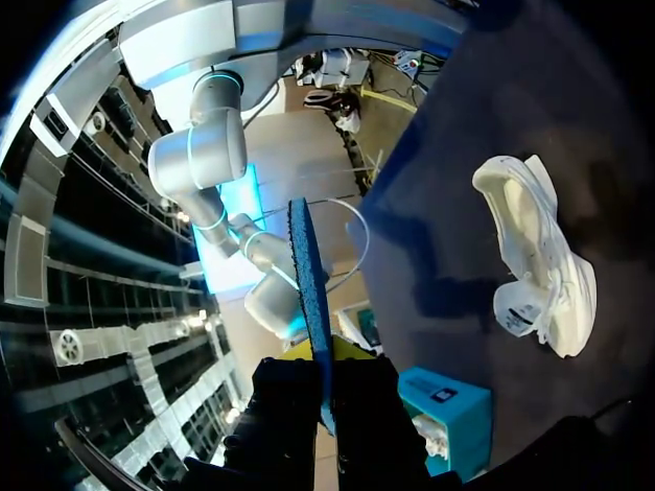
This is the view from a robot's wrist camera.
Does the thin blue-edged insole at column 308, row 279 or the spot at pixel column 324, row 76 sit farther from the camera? The spot at pixel column 324, row 76.
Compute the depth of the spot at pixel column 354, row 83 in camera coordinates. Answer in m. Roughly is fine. About 1.79 metres.
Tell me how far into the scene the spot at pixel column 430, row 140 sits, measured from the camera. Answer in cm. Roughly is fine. About 40 centimetres.
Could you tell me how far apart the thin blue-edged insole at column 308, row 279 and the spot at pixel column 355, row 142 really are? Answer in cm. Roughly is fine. About 265 centimetres.
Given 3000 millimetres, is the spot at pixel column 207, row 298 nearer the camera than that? No.
